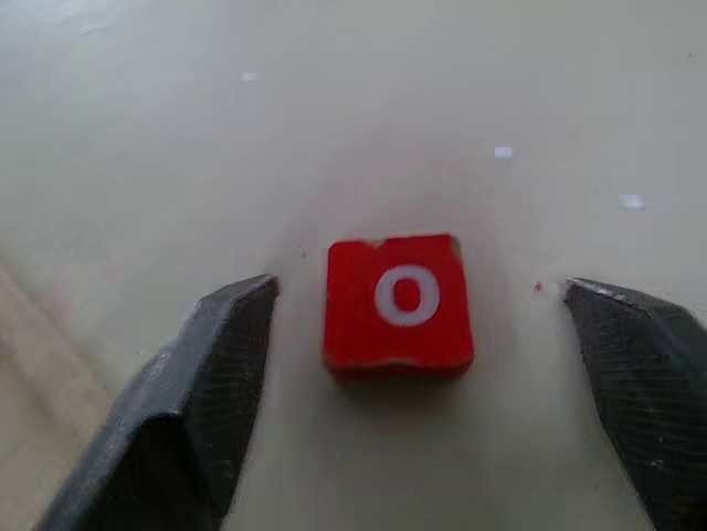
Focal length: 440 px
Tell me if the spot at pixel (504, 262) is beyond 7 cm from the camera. yep
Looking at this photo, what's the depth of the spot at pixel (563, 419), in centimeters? around 8.9 cm
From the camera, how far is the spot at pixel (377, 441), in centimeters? around 8.9 cm
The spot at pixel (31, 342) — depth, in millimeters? around 108 mm
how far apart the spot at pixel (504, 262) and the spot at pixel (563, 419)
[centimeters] around 3.8 cm
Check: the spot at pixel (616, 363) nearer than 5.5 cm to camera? nope
